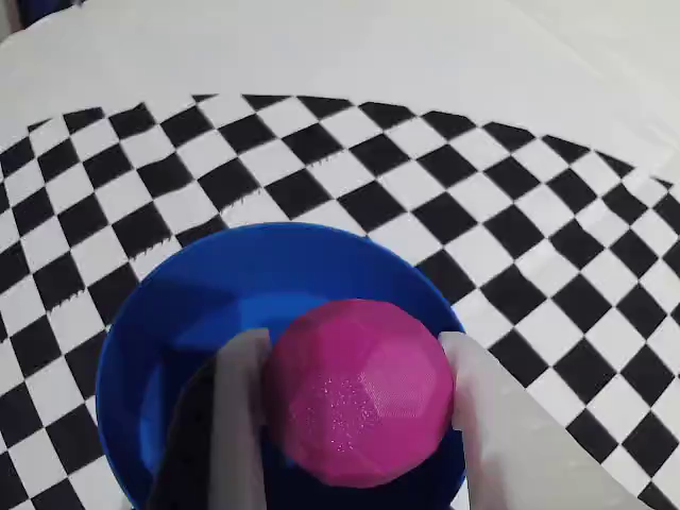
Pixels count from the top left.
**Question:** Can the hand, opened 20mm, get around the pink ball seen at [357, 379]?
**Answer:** No.

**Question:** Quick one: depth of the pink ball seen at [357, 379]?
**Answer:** 0.100m.

